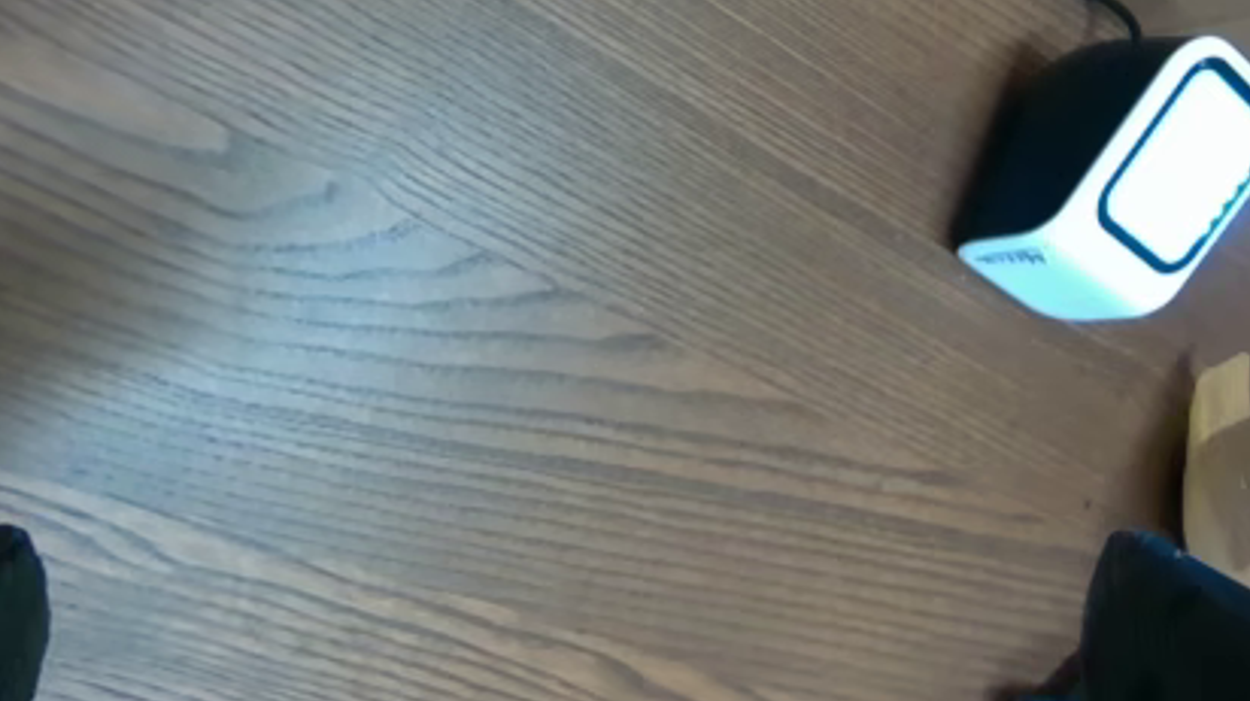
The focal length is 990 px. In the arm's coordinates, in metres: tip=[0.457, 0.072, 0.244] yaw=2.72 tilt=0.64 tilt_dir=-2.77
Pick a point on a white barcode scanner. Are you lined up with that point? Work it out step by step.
White barcode scanner: pixel (1142, 128)
Going straight down, the gripper lands at: (188, 328)
Error right in the image ≈ 0.367 m
Error up in the image ≈ 0.076 m
Image right, in the arm's axes = (cos(yaw), sin(yaw)) = (cos(2.72), sin(2.72)) = (-0.912, 0.409)
Image up, in the arm's axes = (-sin(yaw), cos(yaw)) = (-0.409, -0.912)
Move = error right × image right + error up × image up = 0.367 × (-0.912, 0.409) + 0.076 × (-0.409, -0.912) = (-0.366, 0.081) m
Goal = tip + move = (0.457, 0.072) + (-0.366, 0.081) = (0.091, 0.153) m
Distance to move = √((-0.366)² + 0.081²) = 0.375 m
Lined up (within 0.02 m)? 0.375 ≥ 0.02, so no
